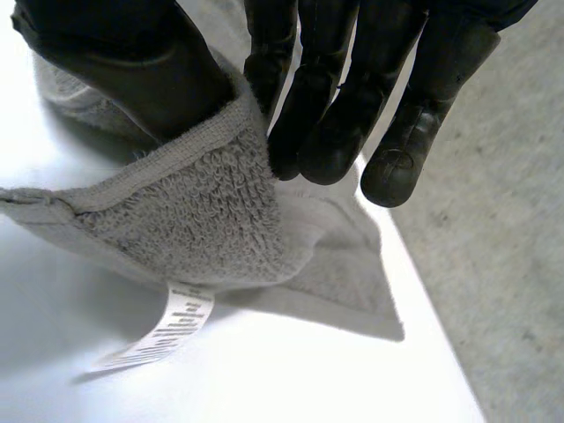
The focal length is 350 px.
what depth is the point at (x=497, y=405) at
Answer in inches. It's about 20.2 inches away.
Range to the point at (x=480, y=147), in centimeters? That's 53.6 centimeters.
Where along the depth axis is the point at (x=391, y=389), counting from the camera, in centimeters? Its depth is about 37.9 centimeters.
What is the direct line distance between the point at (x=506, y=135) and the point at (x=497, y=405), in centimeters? Roughly 40.5 centimeters.
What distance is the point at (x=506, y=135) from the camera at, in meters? Estimated at 0.517 meters.
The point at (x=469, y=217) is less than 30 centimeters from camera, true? No.
